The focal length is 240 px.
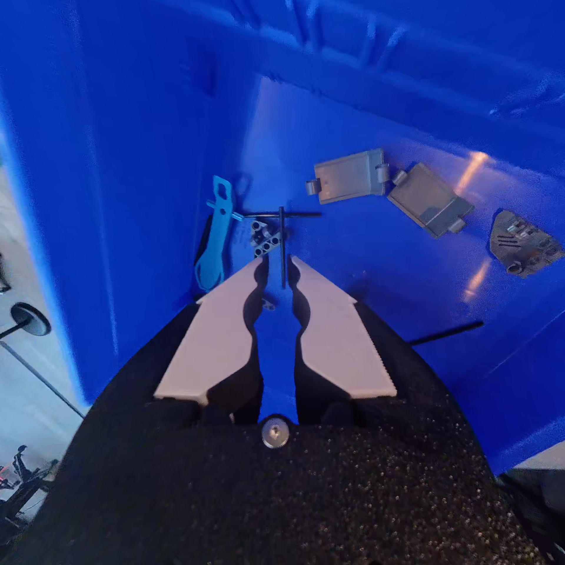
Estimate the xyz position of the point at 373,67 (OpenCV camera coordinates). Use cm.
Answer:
(3.2, -7.5, 8.3)

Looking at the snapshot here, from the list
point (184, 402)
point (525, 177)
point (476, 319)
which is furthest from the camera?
point (476, 319)

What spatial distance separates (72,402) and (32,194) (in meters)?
2.71

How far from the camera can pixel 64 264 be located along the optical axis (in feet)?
0.34

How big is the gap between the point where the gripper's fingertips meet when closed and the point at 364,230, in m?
0.06

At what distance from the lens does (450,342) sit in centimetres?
18.8

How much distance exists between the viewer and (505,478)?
45.85 inches

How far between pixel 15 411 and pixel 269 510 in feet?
11.75

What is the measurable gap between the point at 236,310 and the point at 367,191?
0.11 meters

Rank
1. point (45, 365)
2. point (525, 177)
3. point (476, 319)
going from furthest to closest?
1. point (45, 365)
2. point (476, 319)
3. point (525, 177)

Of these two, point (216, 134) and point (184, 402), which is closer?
point (184, 402)

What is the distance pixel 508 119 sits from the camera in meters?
0.09

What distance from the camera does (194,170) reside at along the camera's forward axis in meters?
0.15

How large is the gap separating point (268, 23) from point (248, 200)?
0.09 meters

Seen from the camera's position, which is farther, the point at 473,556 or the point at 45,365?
the point at 45,365

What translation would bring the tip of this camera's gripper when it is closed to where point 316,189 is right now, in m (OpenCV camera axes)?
(0.021, -0.042, -0.009)

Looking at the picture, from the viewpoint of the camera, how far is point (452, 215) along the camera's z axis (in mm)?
135

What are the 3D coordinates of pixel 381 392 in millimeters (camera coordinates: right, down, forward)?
(27, 30, 64)

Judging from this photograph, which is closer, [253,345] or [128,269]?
[253,345]

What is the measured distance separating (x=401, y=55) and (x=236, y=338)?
0.334 ft

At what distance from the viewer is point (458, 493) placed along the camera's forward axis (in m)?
0.04

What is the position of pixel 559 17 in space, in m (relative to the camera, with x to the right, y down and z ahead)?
(0.052, -0.050, 0.045)

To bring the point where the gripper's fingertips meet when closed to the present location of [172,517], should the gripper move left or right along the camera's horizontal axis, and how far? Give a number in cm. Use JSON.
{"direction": "left", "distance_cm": 1.9}

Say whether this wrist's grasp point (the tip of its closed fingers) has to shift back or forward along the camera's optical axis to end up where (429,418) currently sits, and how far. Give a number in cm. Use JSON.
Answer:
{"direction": "back", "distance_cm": 9.4}

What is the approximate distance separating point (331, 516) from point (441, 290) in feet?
0.56

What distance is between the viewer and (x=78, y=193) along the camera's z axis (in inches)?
3.80

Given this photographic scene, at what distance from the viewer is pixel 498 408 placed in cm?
17.7
